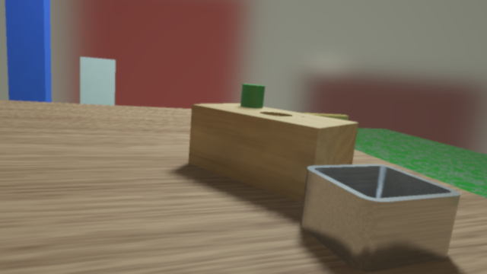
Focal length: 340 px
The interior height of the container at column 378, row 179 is 3.9 centimeters.
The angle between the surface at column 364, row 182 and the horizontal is 90°.
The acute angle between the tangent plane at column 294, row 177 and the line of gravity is 0°.
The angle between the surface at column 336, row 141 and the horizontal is 90°.
